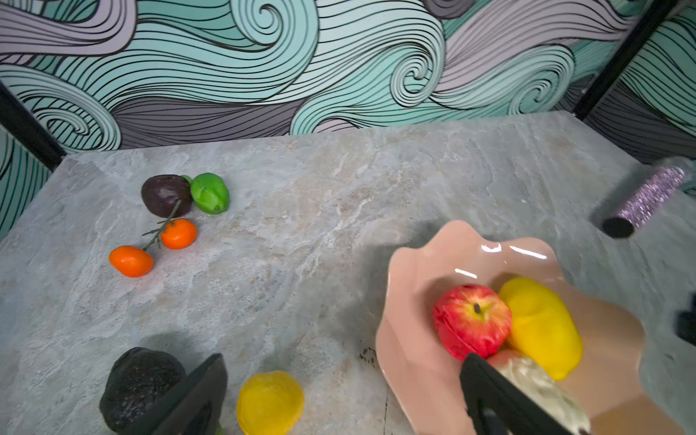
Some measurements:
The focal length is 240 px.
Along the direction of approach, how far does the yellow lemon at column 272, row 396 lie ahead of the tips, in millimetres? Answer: Roughly 59 millimetres.
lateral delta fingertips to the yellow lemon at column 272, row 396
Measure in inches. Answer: Roughly 2.2 inches left.
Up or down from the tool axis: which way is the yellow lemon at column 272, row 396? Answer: The gripper should go down.
